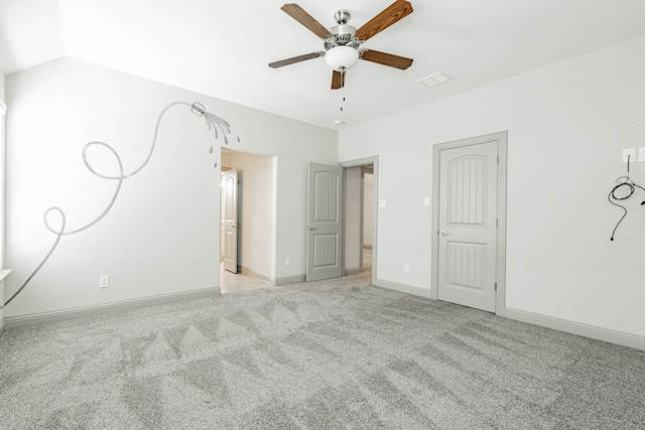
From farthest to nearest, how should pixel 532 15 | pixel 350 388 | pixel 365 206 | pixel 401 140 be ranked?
pixel 365 206
pixel 401 140
pixel 532 15
pixel 350 388

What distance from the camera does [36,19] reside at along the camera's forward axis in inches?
92.4

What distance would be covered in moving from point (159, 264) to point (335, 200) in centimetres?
294

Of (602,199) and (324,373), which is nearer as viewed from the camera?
(324,373)

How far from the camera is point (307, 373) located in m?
2.13

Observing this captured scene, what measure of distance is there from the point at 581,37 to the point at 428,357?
312 cm

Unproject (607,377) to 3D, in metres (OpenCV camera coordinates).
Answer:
(2.08, 1.19, 2.15)

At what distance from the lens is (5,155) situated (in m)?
2.80

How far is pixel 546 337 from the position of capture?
111 inches

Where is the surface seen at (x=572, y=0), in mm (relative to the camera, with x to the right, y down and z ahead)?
(1853, -1588, 2176)

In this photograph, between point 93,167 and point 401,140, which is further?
point 401,140

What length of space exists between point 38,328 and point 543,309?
5.13m

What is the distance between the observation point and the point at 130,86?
11.3ft

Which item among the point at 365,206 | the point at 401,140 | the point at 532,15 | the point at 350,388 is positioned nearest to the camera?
the point at 350,388

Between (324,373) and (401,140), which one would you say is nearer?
(324,373)

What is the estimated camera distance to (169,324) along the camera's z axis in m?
3.03

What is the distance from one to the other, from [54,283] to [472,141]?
499 cm

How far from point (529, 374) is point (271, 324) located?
2247 millimetres

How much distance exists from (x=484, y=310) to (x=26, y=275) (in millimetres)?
4980

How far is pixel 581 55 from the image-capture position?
2.93 metres

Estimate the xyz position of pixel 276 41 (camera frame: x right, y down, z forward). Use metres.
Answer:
(-0.43, -1.62, 2.75)

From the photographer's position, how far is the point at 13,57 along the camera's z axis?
2.64 m

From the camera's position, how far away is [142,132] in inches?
139
